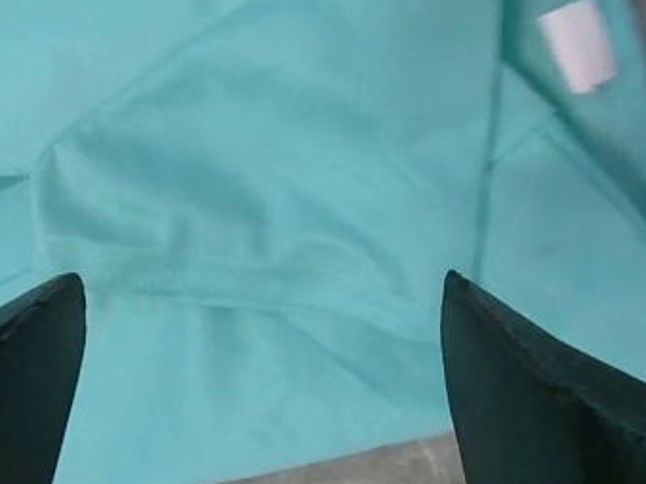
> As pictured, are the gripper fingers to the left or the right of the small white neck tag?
Left
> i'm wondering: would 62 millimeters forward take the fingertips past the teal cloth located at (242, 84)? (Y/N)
N
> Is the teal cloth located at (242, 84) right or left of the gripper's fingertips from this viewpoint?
Left
